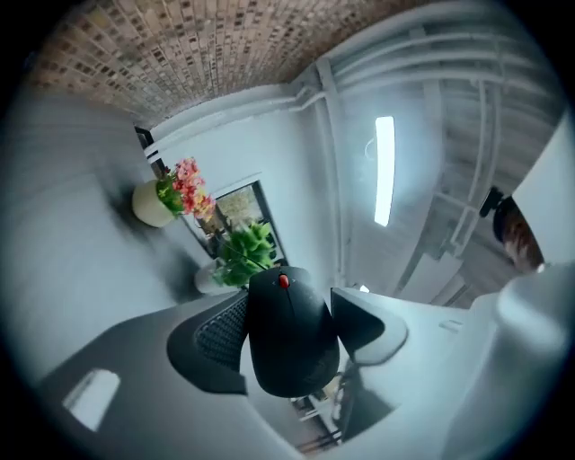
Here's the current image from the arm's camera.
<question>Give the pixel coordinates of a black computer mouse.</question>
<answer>289,337</answer>
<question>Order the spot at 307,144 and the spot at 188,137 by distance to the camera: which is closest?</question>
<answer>the spot at 188,137</answer>
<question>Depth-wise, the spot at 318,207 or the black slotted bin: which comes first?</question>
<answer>not in this picture</answer>
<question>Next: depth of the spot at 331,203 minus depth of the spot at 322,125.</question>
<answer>2.8 ft</answer>
